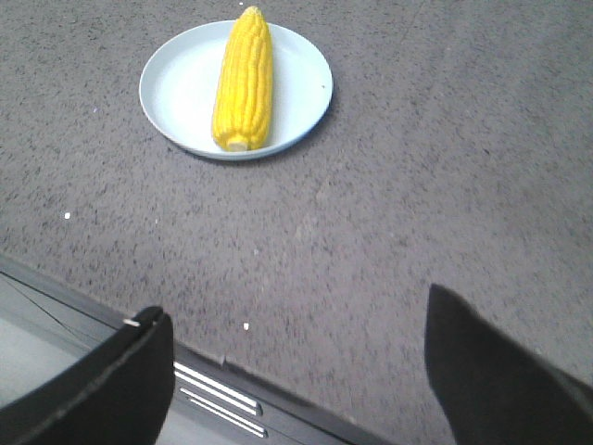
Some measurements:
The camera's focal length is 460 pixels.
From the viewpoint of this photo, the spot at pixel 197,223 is 15 inches away.
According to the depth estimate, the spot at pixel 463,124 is 17 inches from the camera.
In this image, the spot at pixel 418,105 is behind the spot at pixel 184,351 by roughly 5 inches.
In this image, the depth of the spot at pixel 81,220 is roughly 15 inches.
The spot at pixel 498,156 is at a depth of 17 inches.
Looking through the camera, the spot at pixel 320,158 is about 16 inches away.
